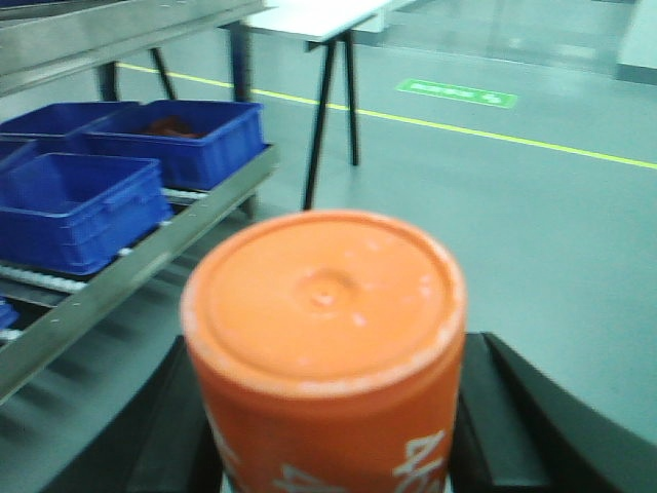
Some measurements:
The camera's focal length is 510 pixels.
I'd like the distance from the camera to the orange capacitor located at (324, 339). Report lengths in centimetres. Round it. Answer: 8cm.
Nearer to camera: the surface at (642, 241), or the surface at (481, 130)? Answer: The surface at (642, 241).
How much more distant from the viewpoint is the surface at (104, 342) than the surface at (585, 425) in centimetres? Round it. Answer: 143cm.
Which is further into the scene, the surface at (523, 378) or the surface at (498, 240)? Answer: The surface at (498, 240).
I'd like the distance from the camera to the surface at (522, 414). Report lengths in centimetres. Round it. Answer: 9cm.
